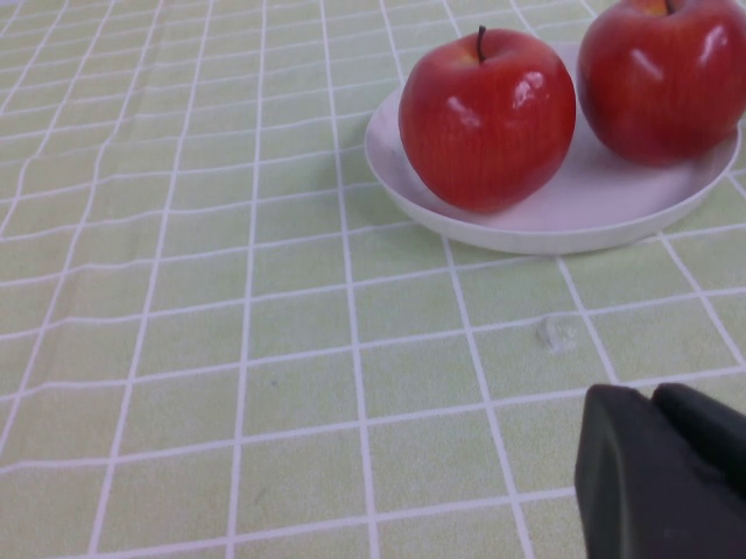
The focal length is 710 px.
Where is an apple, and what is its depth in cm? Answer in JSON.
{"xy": [487, 99], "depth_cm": 29.6}
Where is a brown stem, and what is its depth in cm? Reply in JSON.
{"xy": [483, 35], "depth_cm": 32.4}
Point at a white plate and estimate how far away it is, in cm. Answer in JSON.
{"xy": [602, 203], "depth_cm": 34.6}
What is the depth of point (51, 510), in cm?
25.9
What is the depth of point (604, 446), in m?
0.100
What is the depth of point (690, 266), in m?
0.310
